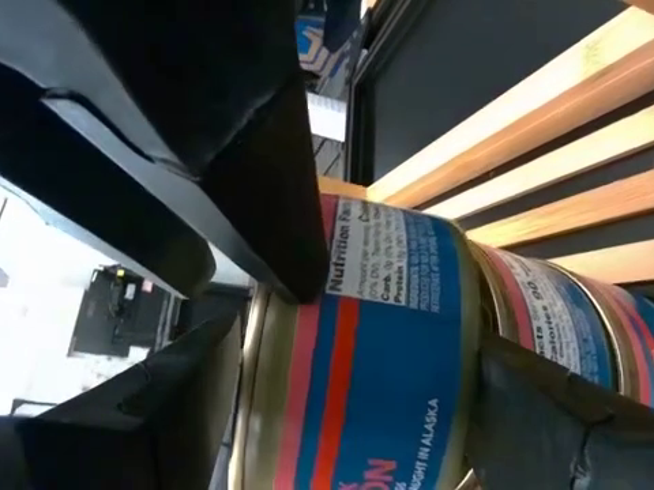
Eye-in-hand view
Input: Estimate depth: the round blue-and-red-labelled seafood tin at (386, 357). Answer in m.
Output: around 0.082 m
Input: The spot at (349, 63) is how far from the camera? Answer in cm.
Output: around 51.9 cm
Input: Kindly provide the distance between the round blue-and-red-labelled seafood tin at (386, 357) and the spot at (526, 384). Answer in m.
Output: around 0.024 m
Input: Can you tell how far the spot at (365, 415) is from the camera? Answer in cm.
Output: around 8.1 cm
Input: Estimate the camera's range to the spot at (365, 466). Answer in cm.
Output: around 8.2 cm
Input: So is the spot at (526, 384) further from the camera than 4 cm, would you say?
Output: yes
